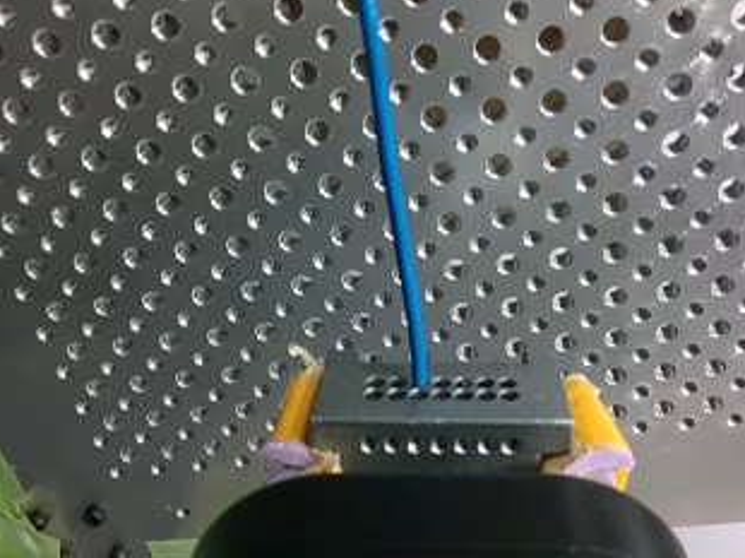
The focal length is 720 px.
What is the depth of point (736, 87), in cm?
23.8
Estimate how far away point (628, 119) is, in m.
0.243
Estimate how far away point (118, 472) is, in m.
0.342
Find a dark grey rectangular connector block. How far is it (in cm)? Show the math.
Position in the image: (481, 422)
Opposite edges: (313, 414), (570, 422)
Size in the image = √((570 − 313)² + (422 − 414)²) = 257 px
Actual size ≈ 4.1 cm
Distance from the camera = focal length × actual size ÷ size in the image = 720 × 4.1 ÷ 257 = 11.5 cm
